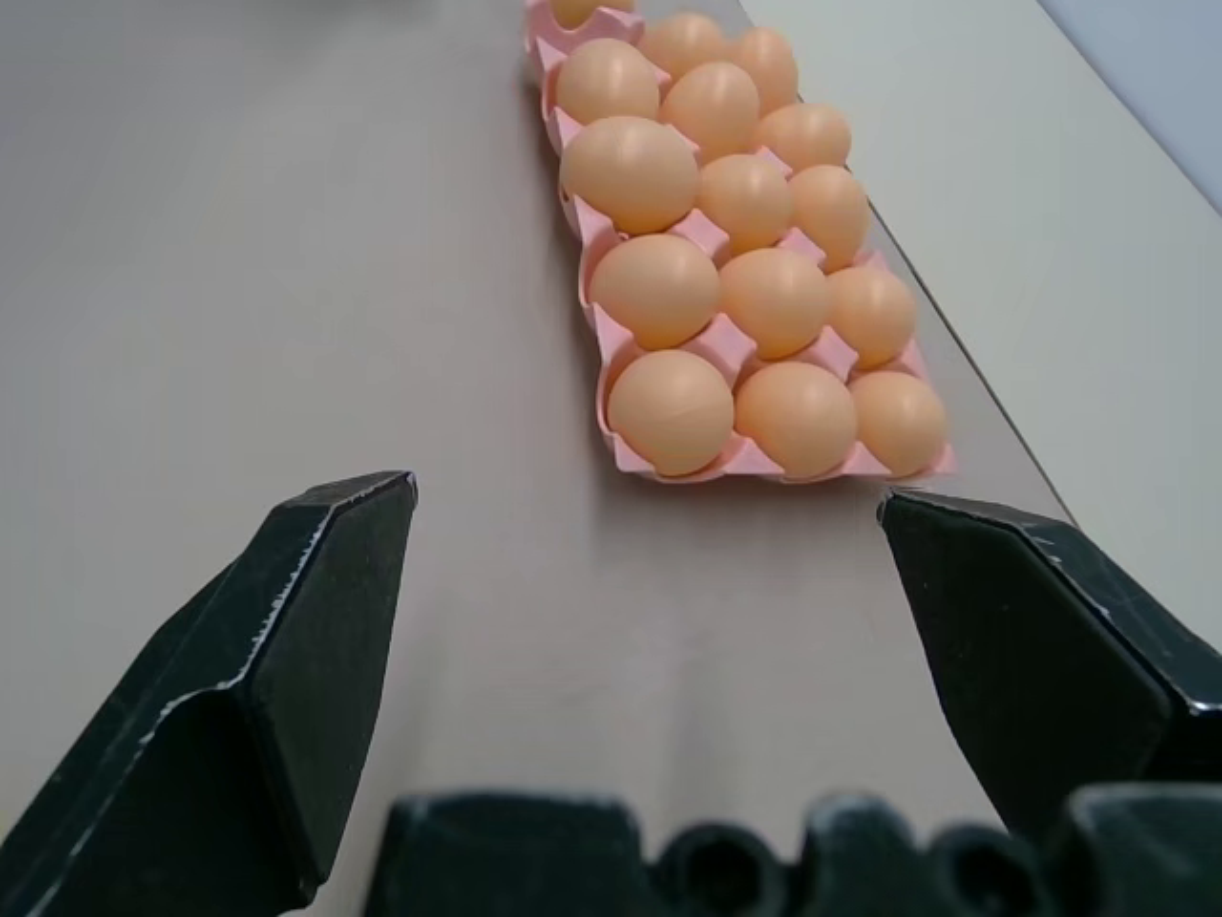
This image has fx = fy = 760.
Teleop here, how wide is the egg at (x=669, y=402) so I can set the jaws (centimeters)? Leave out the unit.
3.8
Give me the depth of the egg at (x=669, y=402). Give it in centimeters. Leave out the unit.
21.9
